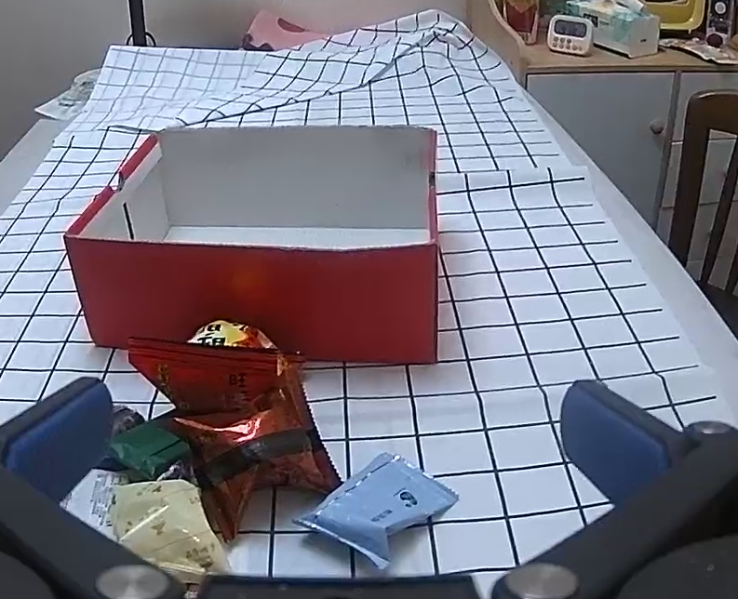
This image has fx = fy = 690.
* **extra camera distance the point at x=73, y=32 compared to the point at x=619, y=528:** 117.9 centimeters.
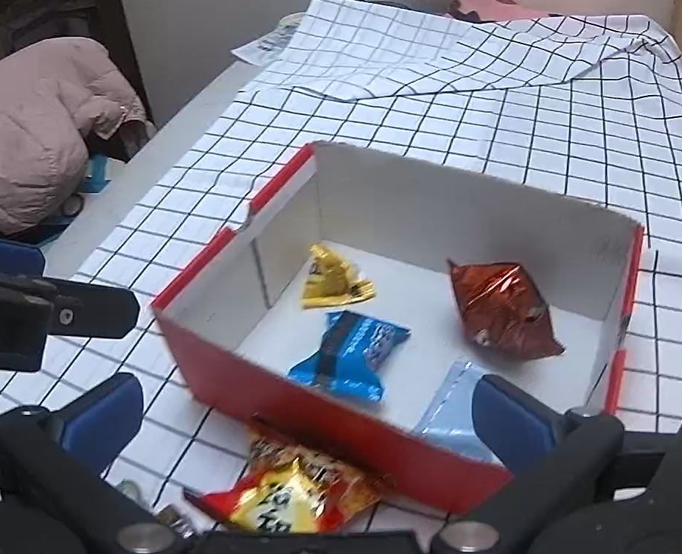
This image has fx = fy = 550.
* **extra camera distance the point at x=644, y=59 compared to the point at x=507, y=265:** 31.0 centimeters.
